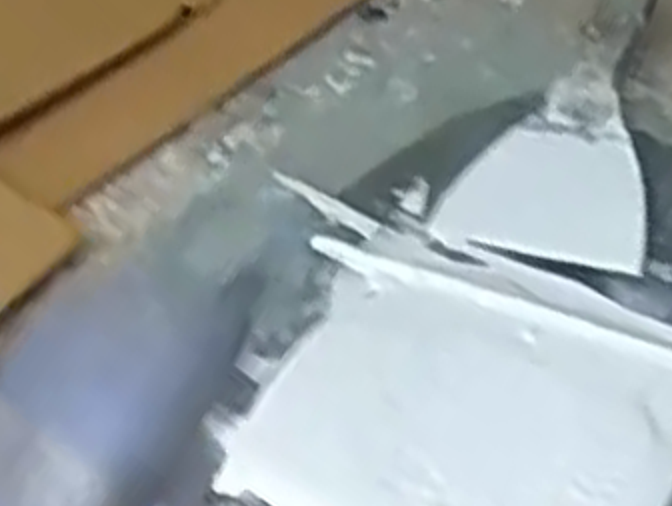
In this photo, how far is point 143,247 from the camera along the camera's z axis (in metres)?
0.652

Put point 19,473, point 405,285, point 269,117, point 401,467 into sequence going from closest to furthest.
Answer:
1. point 19,473
2. point 401,467
3. point 405,285
4. point 269,117

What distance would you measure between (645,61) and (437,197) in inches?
6.04

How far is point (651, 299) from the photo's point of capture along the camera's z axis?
24.24 inches

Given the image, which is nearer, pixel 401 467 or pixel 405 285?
pixel 401 467

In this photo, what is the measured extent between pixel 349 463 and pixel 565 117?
0.213 meters

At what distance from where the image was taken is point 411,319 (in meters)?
0.613

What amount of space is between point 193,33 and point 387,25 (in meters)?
0.102

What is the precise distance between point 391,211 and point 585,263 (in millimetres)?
93

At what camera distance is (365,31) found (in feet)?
2.473

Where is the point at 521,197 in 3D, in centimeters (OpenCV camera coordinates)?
(8.5, -2.6, 65.0)

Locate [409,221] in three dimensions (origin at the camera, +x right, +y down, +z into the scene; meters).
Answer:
(0.034, -0.015, 0.653)

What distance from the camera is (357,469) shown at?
0.564 metres

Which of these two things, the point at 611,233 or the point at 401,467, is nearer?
the point at 401,467

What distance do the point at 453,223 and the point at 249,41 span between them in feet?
0.584

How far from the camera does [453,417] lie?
0.572 meters

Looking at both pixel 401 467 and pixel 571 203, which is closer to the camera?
pixel 401 467

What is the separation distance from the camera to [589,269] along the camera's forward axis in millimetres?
627

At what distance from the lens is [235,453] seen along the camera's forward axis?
1.871ft

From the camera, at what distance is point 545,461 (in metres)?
0.557

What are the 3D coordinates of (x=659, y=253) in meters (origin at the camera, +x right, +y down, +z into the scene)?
(0.146, 0.000, 0.637)

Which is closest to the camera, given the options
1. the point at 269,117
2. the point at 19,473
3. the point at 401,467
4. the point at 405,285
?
the point at 19,473

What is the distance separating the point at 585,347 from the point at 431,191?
112mm
